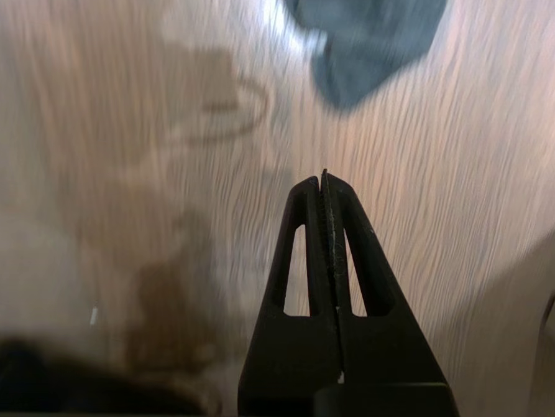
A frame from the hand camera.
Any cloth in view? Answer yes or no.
yes
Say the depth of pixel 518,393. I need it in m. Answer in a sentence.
It's 0.644m away.
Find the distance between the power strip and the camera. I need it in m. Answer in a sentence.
I don't see the power strip anywhere in the frame.
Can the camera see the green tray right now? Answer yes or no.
no
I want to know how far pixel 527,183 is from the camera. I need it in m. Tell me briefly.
0.469m, roughly.
